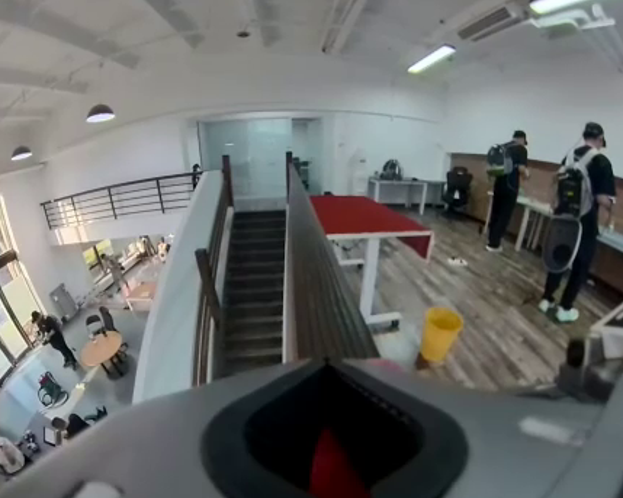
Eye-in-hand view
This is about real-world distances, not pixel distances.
est. distance the spot at pixel column 212, row 285 to the spot at pixel column 151, row 190 ... 2.67 metres
est. distance the spot at pixel column 179, row 304 to the spot at pixel column 427, row 103 ... 5.47 metres
est. distance the spot at pixel column 407, row 208 to the spot at pixel column 179, row 135 ... 4.72 metres
